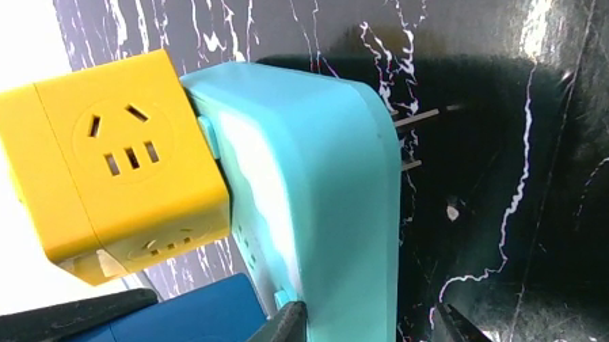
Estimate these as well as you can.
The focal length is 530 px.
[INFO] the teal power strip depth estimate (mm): 118
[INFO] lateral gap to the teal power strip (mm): 14 to the left
